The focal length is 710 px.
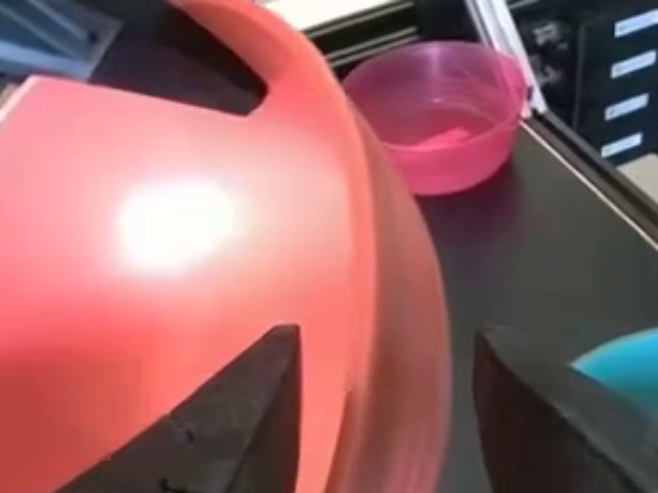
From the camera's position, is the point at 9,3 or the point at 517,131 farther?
the point at 517,131

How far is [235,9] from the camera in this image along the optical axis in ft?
0.439

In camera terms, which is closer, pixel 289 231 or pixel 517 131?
pixel 289 231

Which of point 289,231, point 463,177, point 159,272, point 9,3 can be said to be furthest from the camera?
point 463,177

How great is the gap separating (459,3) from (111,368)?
1.426ft

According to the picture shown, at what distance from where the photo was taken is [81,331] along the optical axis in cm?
18.4

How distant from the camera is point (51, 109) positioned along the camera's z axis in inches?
6.75

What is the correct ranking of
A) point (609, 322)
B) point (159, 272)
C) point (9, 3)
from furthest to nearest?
point (609, 322) → point (159, 272) → point (9, 3)

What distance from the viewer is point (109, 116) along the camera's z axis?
6.82 inches

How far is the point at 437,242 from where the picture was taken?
0.397 m

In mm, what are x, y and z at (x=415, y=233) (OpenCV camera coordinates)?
(14, -2, 110)

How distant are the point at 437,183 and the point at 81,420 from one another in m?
0.283

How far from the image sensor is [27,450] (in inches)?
6.86

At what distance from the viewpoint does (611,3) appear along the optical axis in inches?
22.63

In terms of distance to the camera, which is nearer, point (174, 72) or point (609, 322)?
point (174, 72)

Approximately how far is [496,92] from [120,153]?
33.4 cm

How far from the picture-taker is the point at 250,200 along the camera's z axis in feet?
0.560

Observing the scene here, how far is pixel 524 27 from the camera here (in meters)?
0.570

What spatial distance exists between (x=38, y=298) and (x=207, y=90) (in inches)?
2.97

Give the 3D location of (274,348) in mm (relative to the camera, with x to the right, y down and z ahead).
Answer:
(-7, 14, 95)

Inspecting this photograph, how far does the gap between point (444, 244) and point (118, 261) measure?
0.241m

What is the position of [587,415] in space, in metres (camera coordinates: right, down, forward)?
(0.027, 0.018, 0.075)

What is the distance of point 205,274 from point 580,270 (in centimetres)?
24.7
